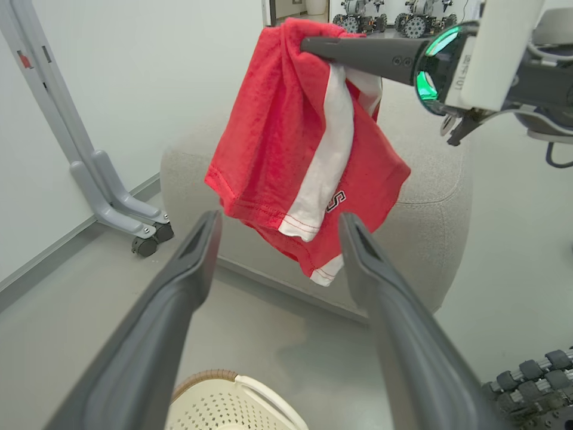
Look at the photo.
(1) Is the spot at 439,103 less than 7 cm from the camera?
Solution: Nope.
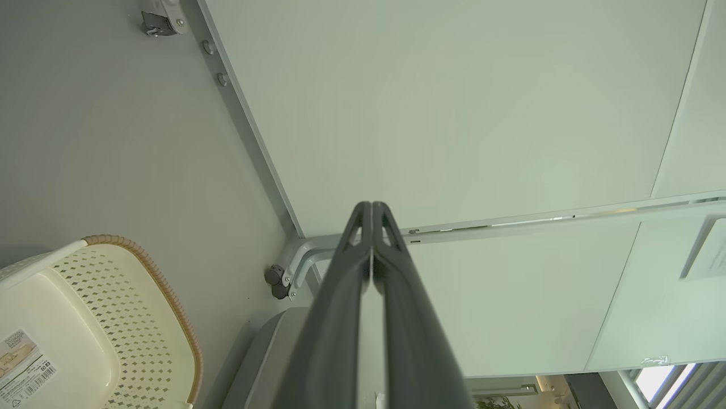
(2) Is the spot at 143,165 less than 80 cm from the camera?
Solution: Yep.
